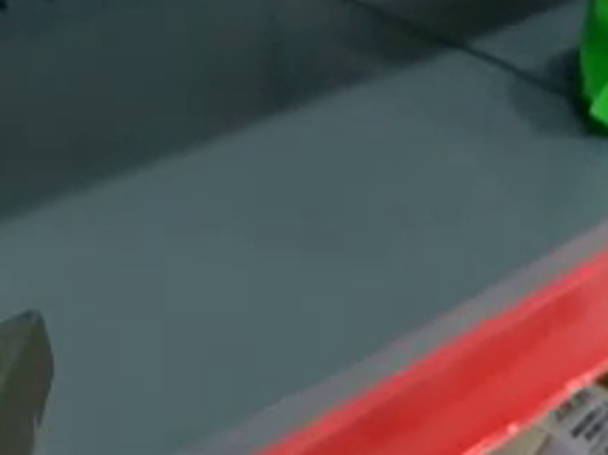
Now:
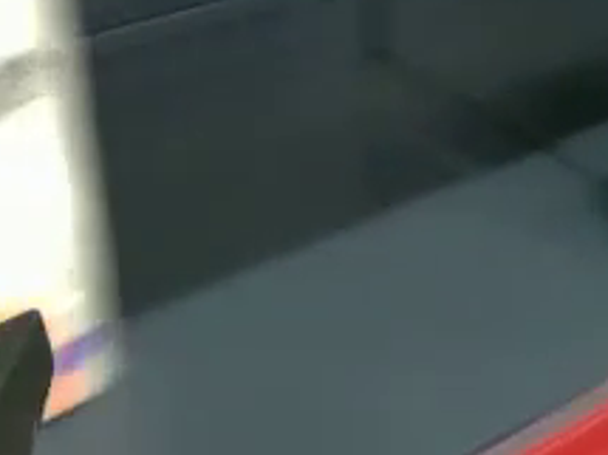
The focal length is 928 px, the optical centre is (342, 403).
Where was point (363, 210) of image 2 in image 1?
[258, 113]
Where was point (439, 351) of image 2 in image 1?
[346, 247]
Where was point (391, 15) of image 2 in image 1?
out of view
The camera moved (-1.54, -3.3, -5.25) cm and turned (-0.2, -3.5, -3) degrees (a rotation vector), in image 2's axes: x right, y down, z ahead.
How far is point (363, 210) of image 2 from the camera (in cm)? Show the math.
Same point in image 1: (258, 113)
Lens distortion: small
With the camera's turn undone = (258, 113) rotated by (0.2, 3.5, 3) degrees = (330, 108)
Shift in y = 108 − 210 = -102 px
Pixels from centre = 108 − 403 = -295 px
Depth = (focal length × move down − pixels from centre × move ahead) ÷ shift = (928 × (-3.3) − (-295) × (-5.25)) ÷ (-102) = (-3062.4 − 1548.75) ÷ (-102) = -4611.15 ÷ (-102) = 45.2 cm
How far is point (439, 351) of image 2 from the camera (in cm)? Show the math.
Same point in image 1: (346, 247)
Lens distortion: small
With the camera's turn undone = (346, 247) rotated by (0.2, 3.5, 3) degrees = (411, 245)
Shift in y = 245 − 351 = -106 px
Pixels from centre = 245 − 403 = -158 px
Depth = (focal length × move down − pixels from centre × move ahead) ÷ shift = (928 × (-3.3) − (-158) × (-5.25)) ÷ (-106) = (-3062.4 − 829.5) ÷ (-106) = -3891.9 ÷ (-106) = 36.7 cm
